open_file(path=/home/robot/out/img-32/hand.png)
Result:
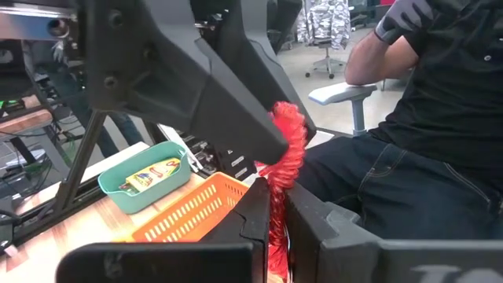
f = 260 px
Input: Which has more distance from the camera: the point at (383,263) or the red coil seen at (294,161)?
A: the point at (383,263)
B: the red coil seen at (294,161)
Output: B
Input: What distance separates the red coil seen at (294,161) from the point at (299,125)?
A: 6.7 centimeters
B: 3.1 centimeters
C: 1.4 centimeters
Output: C
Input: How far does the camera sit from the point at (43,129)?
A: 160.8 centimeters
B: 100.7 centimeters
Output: A
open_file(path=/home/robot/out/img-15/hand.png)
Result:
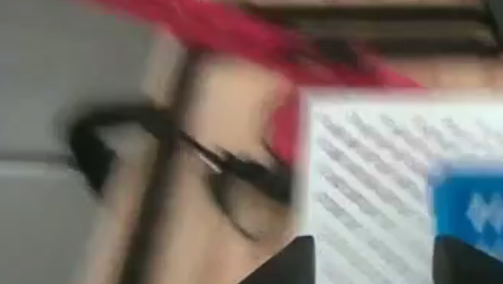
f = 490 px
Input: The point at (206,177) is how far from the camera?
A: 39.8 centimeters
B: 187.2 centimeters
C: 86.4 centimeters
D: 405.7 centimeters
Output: A
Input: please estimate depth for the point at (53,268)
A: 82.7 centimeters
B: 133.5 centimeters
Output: B
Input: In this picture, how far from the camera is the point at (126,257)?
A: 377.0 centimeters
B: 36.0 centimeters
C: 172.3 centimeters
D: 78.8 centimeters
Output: B
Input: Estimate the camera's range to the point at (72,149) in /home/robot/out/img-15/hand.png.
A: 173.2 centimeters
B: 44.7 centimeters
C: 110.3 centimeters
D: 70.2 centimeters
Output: B
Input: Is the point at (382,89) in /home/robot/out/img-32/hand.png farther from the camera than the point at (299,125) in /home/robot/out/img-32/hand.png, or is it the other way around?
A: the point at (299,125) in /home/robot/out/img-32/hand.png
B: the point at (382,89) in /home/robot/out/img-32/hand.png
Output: B
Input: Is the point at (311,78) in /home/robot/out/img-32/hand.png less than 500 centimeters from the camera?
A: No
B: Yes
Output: B
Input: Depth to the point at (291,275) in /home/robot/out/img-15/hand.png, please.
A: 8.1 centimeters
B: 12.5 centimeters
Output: A
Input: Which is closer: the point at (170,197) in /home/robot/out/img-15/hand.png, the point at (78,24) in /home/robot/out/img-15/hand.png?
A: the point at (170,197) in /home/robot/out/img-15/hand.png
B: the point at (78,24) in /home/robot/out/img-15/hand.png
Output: A
